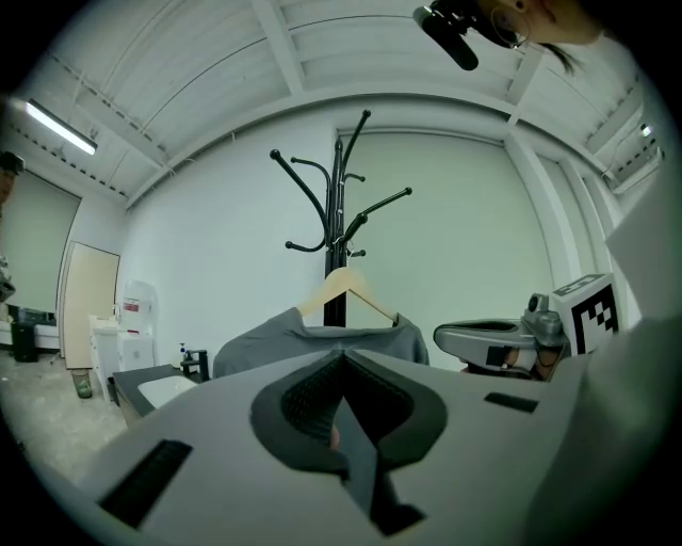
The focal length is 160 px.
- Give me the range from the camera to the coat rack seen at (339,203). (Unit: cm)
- Around 41.3cm.
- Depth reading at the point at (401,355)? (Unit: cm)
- Around 32.7cm.
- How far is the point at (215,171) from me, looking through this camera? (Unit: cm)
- Around 109.2cm.
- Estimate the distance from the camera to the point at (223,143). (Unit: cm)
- Around 118.7cm.
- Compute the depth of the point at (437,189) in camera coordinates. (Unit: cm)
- Around 90.6cm.
